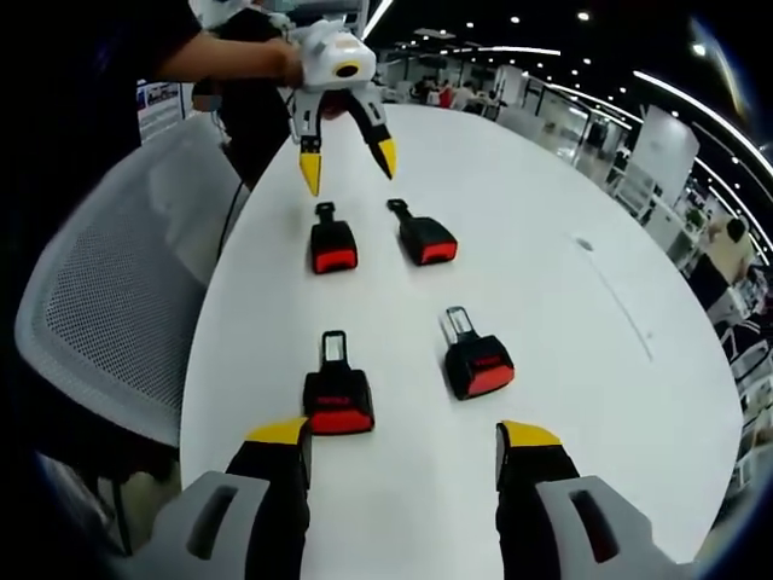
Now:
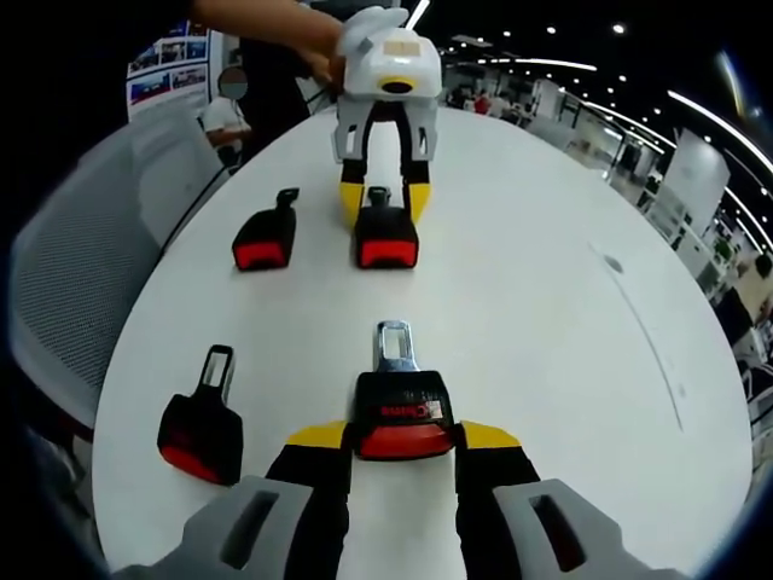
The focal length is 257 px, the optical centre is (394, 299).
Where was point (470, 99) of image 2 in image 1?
[434, 91]
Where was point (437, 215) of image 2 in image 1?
[451, 219]
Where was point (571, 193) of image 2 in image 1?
[546, 185]
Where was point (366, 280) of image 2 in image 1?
[420, 273]
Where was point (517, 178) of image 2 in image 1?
[500, 177]
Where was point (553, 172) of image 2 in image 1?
[528, 166]
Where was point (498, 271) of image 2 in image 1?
[504, 258]
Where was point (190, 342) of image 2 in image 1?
[289, 338]
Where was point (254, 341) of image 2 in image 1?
[353, 326]
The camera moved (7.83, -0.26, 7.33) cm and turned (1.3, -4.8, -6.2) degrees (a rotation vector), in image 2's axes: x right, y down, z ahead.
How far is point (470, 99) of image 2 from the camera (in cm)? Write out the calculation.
In image 1: (434, 91)
Lens distortion: too large to triangulate
Estimated depth ~ 401.4 cm
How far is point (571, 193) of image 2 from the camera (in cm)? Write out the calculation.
In image 1: (546, 185)
Lens distortion: too large to triangulate
Estimated depth ~ 45.3 cm
